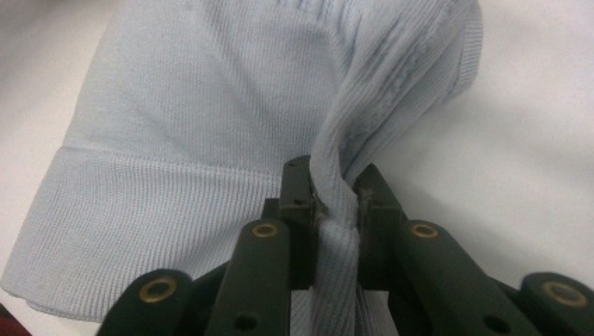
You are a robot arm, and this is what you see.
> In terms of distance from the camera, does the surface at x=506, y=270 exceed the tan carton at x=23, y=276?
No tan carton in this image
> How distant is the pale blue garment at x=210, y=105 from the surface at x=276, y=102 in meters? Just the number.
0.034
